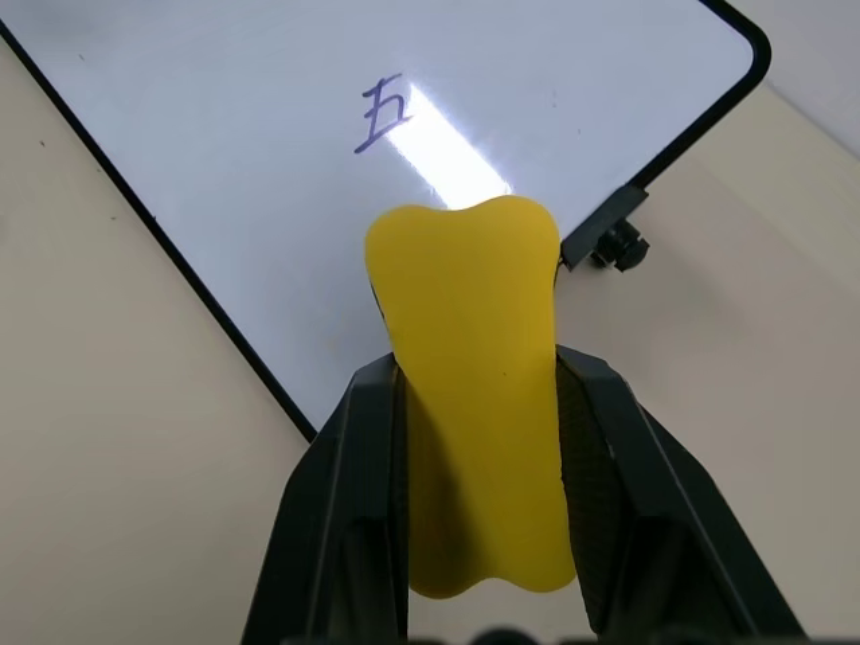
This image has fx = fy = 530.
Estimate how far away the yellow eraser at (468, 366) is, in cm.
9.1
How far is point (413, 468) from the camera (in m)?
0.090
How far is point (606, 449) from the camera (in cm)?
6.9
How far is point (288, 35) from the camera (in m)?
0.204
